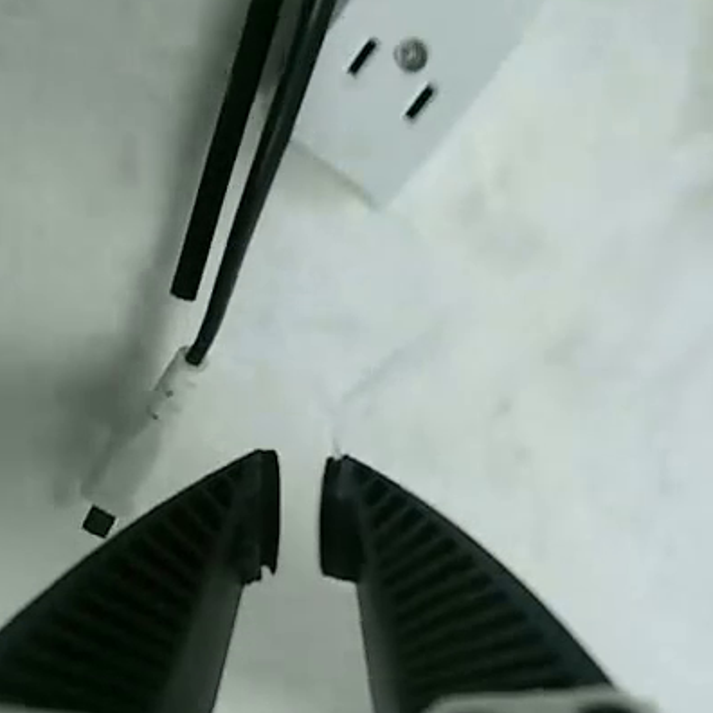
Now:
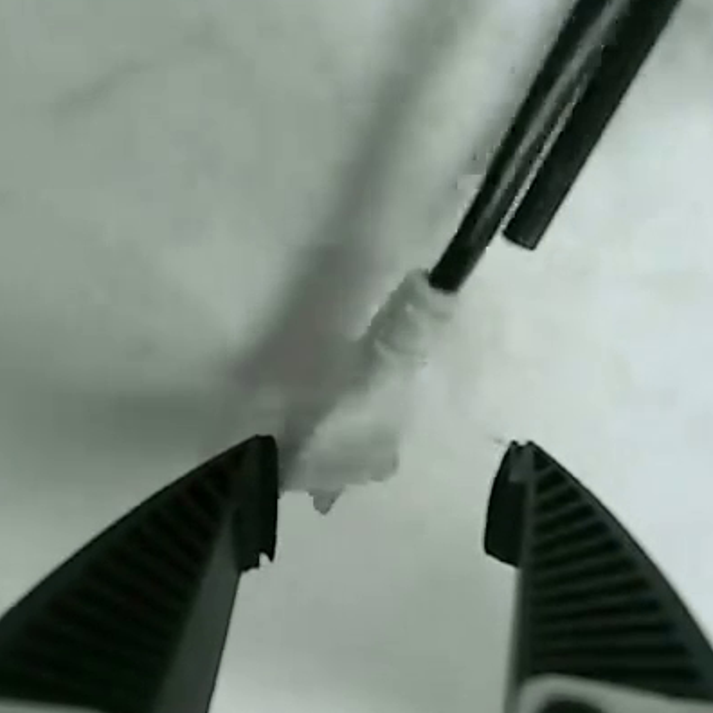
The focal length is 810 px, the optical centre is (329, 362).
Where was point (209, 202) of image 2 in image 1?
[3, 277]
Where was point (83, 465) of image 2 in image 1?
out of view
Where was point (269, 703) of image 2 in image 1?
hidden
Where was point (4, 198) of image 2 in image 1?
out of view
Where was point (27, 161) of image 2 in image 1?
out of view
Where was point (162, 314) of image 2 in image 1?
out of view
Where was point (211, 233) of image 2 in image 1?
[8, 298]
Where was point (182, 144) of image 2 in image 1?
out of view
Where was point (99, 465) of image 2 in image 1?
out of view
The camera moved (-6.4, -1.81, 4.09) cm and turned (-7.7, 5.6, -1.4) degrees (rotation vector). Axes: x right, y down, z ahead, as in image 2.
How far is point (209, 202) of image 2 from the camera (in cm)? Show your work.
In image 1: (3, 277)
Lens distortion: small
Corrected for the turn = (3, 277) rotated by (7.7, -5.6, 1.4) degrees = (-99, 148)
Shift in x = -99 − 209 = -308 px
Pixels from centre = -99 − 329 = -428 px
Depth = (focal length × move right − pixels from centre × move ahead) / shift = (810 × (-6.4) − (-428) × 4.09) / (-308) = (-5184 − (-1750.52)) / (-308) = -3433.48 / (-308) = 11.1 cm
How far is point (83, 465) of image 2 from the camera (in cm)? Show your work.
In image 1: out of view, so can't triangulate
Depth ≈ 13.8 cm
